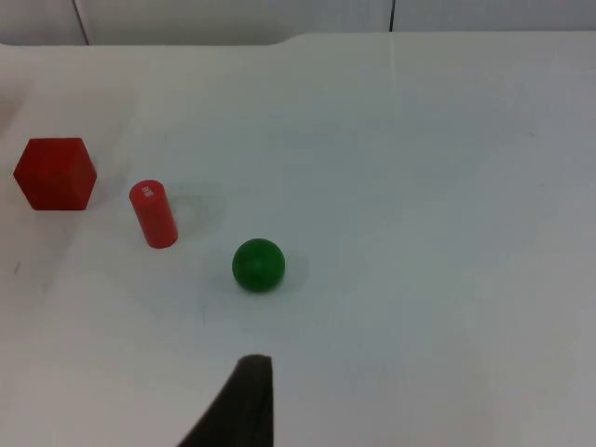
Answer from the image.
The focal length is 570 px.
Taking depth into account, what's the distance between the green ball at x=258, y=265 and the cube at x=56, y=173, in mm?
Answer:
~205 millimeters
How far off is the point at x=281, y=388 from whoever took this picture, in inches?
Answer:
~16.4 inches
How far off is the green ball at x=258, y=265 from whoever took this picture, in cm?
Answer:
~45.3 centimeters
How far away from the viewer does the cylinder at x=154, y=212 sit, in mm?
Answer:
~473 millimeters
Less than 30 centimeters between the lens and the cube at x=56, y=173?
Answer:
No
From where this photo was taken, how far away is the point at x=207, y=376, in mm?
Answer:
~426 millimeters
